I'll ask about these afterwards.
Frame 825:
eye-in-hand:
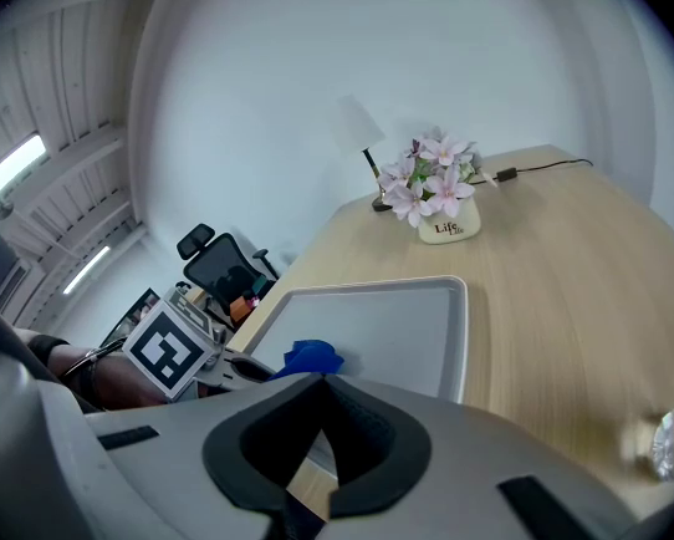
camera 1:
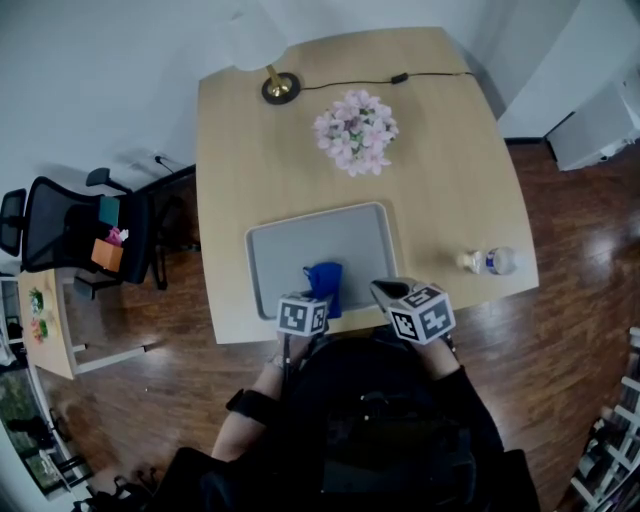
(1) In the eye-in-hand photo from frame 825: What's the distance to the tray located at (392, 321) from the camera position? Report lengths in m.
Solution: 0.254 metres
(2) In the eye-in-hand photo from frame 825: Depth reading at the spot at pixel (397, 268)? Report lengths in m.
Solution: 0.366 metres
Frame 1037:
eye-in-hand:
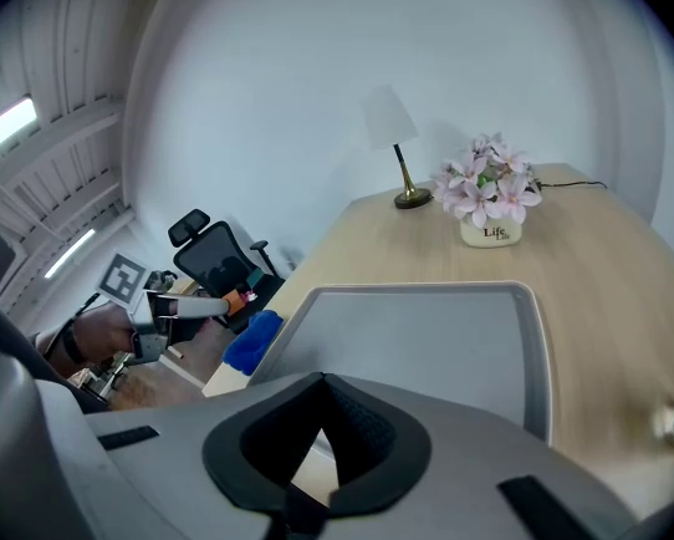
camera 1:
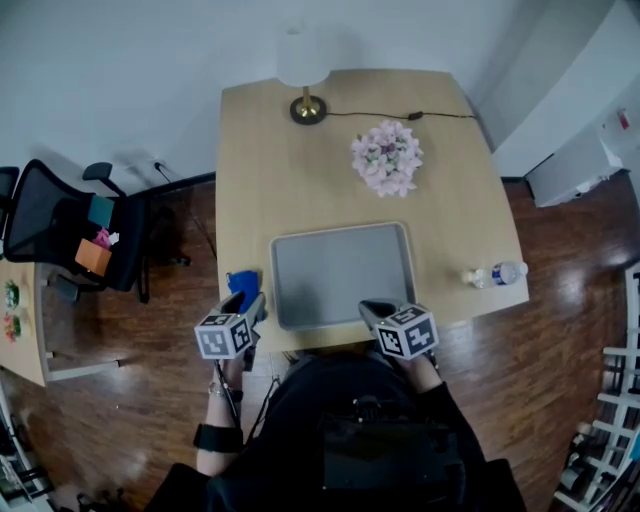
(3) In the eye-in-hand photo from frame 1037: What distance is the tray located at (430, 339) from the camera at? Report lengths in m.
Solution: 0.225 metres
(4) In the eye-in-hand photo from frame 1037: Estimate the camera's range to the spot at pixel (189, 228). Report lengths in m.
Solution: 1.195 metres
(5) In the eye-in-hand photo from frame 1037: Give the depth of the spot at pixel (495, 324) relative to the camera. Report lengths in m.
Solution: 0.195 metres
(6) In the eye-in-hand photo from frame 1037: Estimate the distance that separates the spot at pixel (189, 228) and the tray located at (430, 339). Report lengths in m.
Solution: 1.639 metres
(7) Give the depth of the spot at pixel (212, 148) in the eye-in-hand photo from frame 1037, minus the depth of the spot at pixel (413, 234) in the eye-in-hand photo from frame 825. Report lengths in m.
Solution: 0.640 metres
